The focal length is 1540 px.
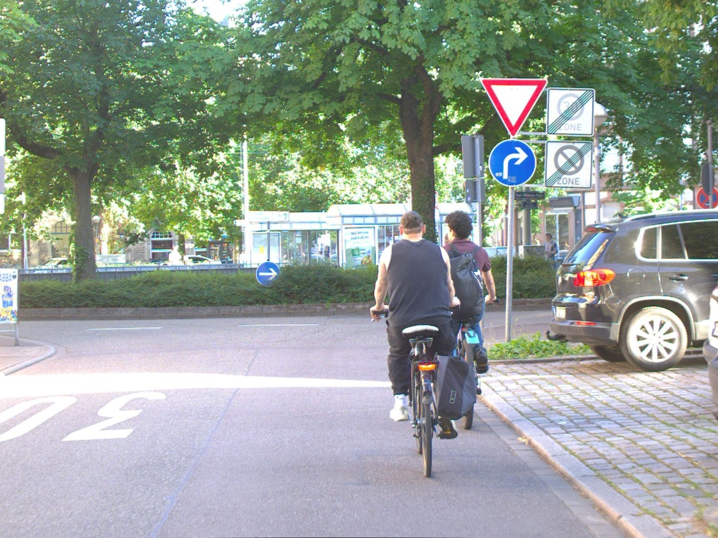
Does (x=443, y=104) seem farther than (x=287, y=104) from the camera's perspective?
Yes

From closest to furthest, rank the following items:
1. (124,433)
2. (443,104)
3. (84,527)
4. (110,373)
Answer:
(84,527) → (124,433) → (110,373) → (443,104)

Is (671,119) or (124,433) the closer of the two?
(124,433)

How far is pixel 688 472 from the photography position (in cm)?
976

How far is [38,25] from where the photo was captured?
3118 centimetres

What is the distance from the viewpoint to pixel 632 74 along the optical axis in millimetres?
39526

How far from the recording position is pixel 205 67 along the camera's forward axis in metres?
35.0

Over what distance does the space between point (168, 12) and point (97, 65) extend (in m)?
5.10

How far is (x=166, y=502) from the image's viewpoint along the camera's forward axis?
9166mm

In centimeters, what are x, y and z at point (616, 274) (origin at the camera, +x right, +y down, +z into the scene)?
(268, 6, 1608)

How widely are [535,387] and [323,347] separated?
7383 millimetres

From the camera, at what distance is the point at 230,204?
2999 inches

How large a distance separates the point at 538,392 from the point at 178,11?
26279mm

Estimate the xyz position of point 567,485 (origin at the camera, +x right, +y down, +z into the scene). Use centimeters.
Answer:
(132, 136, 971)

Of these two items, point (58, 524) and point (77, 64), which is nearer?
point (58, 524)

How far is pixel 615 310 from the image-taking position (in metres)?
16.1

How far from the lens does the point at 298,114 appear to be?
1365 inches

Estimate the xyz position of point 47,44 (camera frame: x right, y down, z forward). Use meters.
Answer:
(-7.40, -5.31, 36.39)

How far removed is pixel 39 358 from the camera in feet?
70.1

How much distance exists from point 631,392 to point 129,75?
87.0 feet

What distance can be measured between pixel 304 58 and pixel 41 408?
2031 centimetres

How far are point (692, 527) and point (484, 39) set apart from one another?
995 inches

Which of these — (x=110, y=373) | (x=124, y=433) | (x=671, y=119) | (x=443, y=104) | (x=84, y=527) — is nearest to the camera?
(x=84, y=527)
